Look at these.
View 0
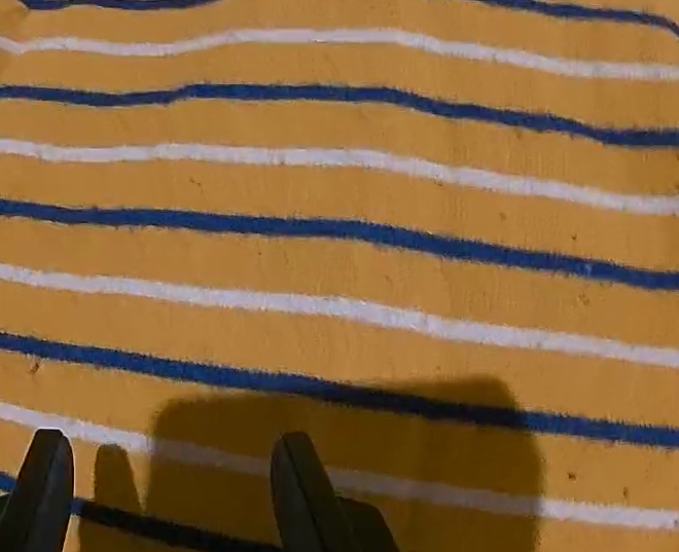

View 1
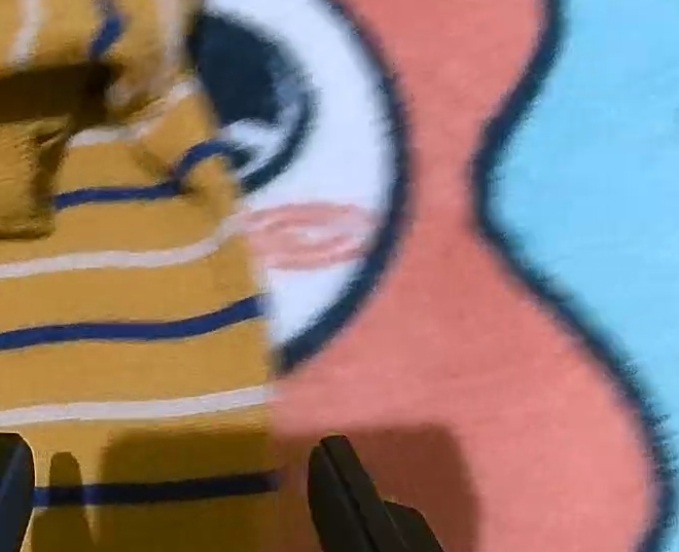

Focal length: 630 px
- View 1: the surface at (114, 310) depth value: 15.9 centimeters.
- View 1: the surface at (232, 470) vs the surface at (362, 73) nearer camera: The surface at (232, 470).
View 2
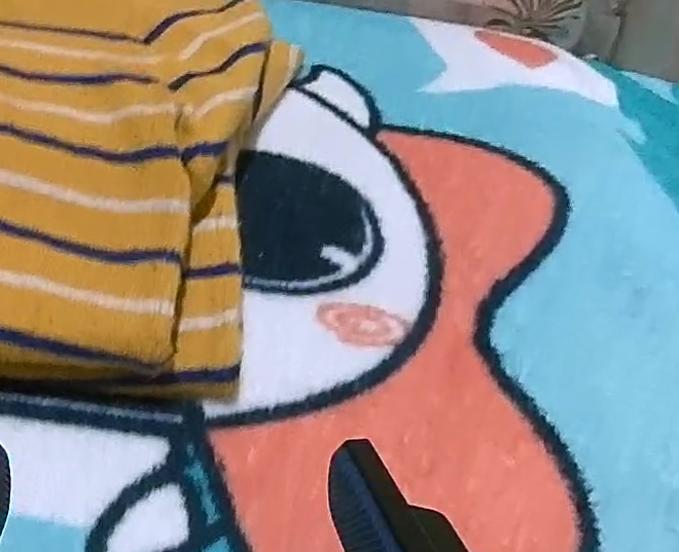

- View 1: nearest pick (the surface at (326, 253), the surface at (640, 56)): The surface at (326, 253).
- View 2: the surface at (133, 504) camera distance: 19.9 centimeters.
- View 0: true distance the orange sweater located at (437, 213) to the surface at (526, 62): 5.6 centimeters.
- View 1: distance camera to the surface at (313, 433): 16.1 centimeters.
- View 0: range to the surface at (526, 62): 17.5 centimeters.
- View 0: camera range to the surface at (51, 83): 18.6 centimeters.
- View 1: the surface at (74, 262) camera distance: 16.1 centimeters.
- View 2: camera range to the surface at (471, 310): 28.5 centimeters.
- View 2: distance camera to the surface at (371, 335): 26.6 centimeters.
